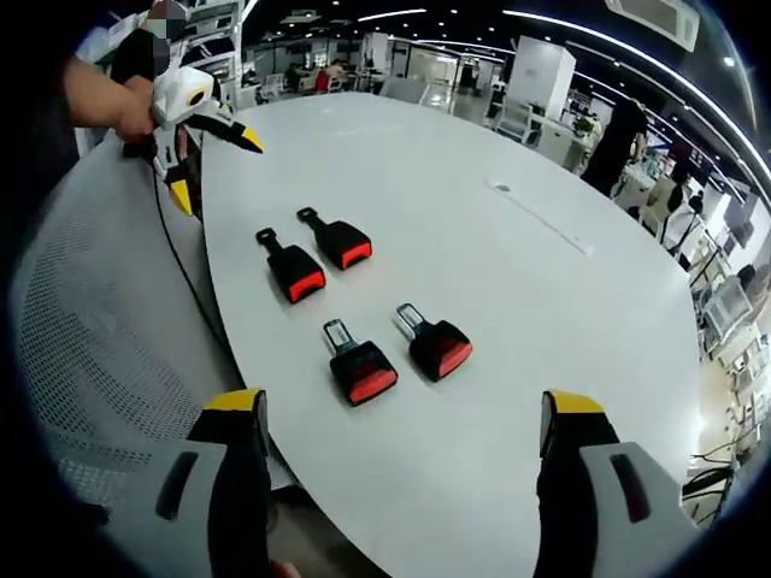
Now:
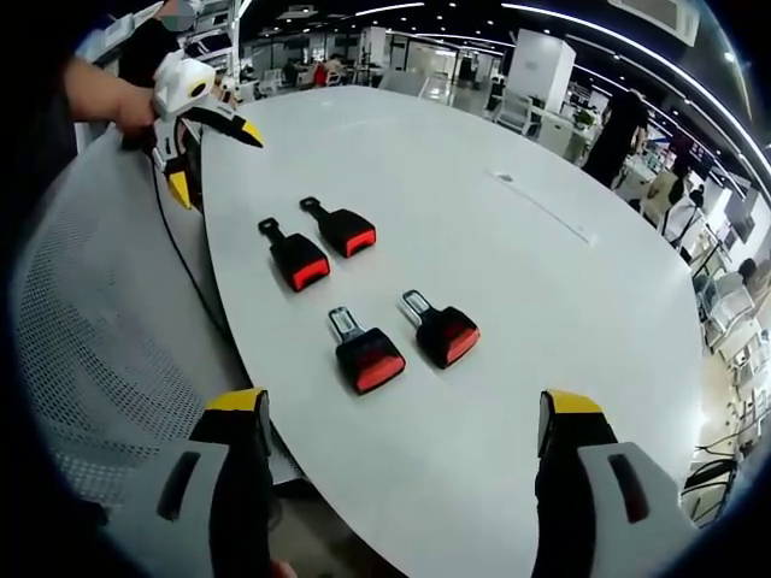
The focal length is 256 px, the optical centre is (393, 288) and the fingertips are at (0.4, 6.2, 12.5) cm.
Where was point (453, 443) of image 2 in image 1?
[446, 454]
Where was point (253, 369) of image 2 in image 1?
[250, 379]
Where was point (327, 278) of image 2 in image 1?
[322, 291]
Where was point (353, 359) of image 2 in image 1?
[347, 372]
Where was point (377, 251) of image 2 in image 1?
[373, 263]
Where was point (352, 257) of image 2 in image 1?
[348, 269]
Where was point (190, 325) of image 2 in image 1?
[189, 334]
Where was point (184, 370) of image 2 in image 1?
[183, 379]
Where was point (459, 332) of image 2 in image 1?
[452, 346]
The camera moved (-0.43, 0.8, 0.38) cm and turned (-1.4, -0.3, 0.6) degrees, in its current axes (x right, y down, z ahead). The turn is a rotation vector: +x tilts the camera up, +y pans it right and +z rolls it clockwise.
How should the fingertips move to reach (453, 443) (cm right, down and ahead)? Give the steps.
Same point in image 1: (446, 454)
Lens distortion: too large to triangulate
Estimated depth ~ 19.3 cm
Right of the camera ~ 5.3 cm
Down from the camera ~ 13.8 cm
Offset = (right, down, depth) - fingertips = (5.3, 13.8, 19.3) - (0.4, 6.2, 12.5) = (4.9, 7.6, 6.8) cm
Would closing now pinch that exact spot? no
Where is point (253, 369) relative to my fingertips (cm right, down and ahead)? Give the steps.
Same point in image 1: (250, 379)
Lens distortion: too large to triangulate
Estimated depth ~ 21.4 cm
Right of the camera ~ -13.7 cm
Down from the camera ~ 7.9 cm
Offset = (right, down, depth) - fingertips = (-13.7, 7.9, 21.4) - (0.4, 6.2, 12.5) = (-14.1, 1.7, 8.9) cm
Would closing now pinch that exact spot? no
